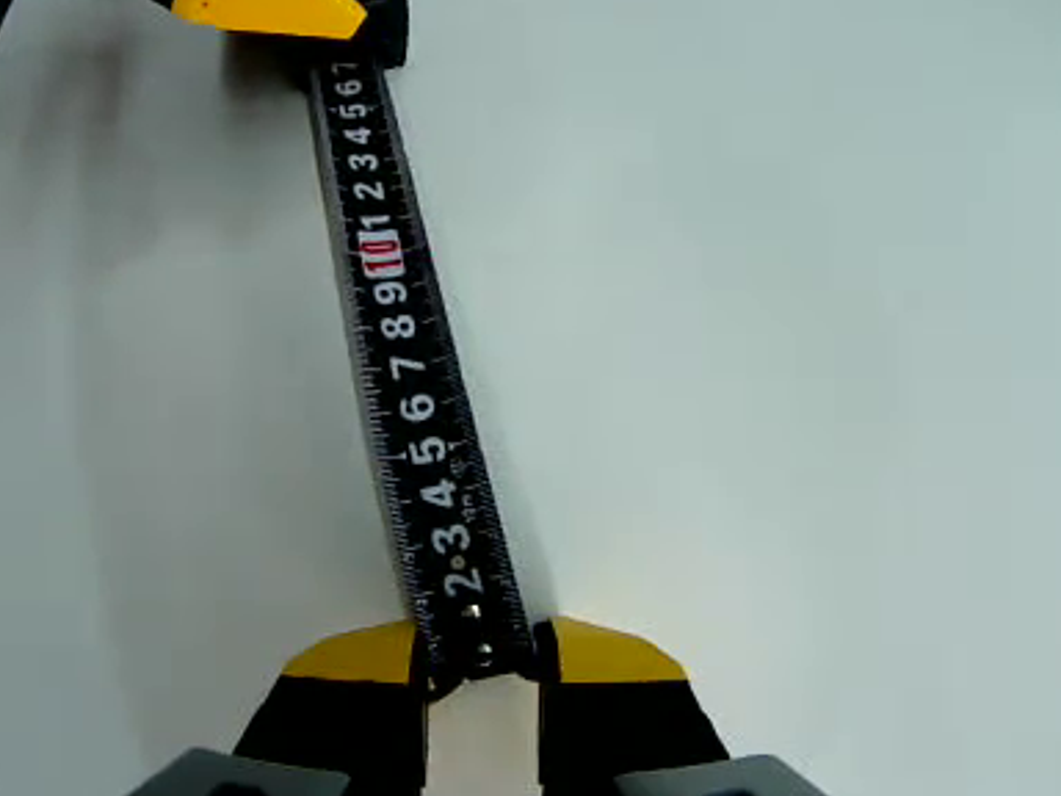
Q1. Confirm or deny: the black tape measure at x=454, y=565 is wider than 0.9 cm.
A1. yes

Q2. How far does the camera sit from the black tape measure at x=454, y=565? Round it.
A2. 11 cm

